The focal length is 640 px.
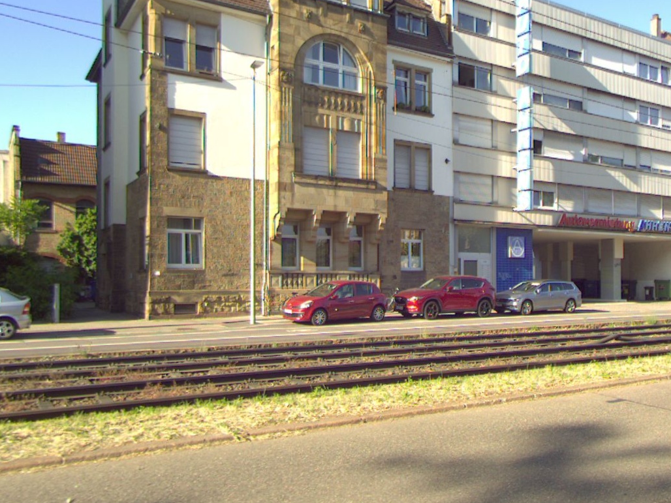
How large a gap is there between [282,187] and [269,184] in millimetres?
602

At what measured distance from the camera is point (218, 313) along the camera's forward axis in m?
24.2

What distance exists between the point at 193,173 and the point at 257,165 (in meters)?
2.65

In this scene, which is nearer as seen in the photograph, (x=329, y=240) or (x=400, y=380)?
(x=400, y=380)

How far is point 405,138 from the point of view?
98.8 feet

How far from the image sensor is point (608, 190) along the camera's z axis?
37.1 metres

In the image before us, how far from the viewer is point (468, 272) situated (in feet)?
85.9

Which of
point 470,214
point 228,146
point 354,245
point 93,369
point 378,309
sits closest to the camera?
point 93,369

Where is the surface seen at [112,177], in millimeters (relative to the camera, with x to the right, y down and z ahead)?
(-9356, -3008, 28130)

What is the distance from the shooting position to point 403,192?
29943mm

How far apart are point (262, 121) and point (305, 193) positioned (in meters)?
3.29

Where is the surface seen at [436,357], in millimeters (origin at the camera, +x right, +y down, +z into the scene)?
(1805, 1798, 11211)

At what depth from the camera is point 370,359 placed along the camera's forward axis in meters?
10.6

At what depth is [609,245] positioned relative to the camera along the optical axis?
129 ft

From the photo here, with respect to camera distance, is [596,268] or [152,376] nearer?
[152,376]

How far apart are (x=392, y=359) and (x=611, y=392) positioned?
4.27m

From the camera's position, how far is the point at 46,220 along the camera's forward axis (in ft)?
150

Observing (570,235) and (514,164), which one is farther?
(570,235)

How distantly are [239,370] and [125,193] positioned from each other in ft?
65.4

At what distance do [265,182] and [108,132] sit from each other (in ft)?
23.7

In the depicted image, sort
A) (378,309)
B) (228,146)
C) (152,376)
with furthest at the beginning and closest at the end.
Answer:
(228,146) > (378,309) > (152,376)

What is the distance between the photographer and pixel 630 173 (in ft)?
124

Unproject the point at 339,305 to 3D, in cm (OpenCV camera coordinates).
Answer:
(14, 186, 2297)
